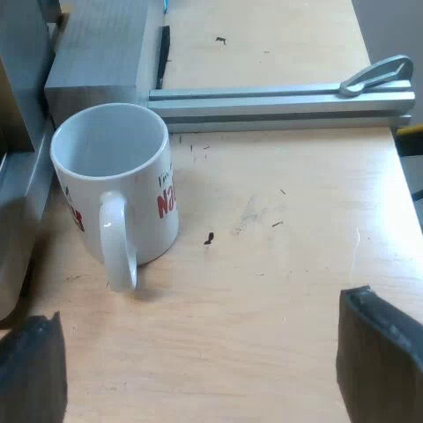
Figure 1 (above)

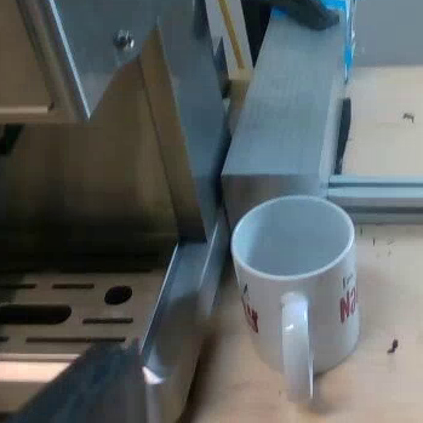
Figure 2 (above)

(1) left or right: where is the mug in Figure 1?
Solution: left
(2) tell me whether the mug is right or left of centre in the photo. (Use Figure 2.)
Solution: right
